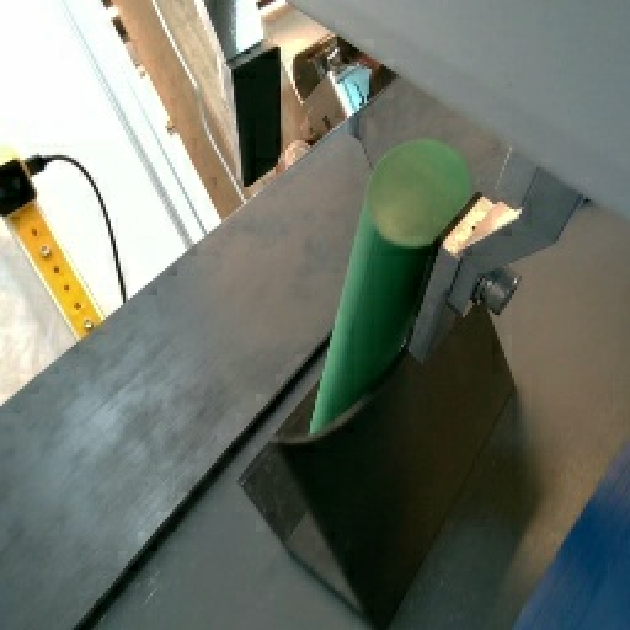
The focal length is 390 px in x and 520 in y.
Which one is less deep in the scene, the surface at (458, 451) or the surface at (109, 143)?
the surface at (458, 451)
Which one is less deep in the scene, the surface at (279, 530) or the surface at (394, 124)?
the surface at (279, 530)
Which one is less deep in the scene, the surface at (40, 426) or the surface at (143, 313)?
the surface at (40, 426)
how far away is the surface at (456, 259) from the camera in this shot
Give it in centimeters.
9.7cm
Measure the surface at (143, 313) to the surface at (279, 530), straight line. Give it in centimeters.
29.0cm
How much is the distance from the surface at (458, 451) to the surface at (109, 143) in centimeters?
54.1cm
Now find how far the surface at (394, 124) is from the surface at (456, 259). Give it in centimeters.
47.8cm
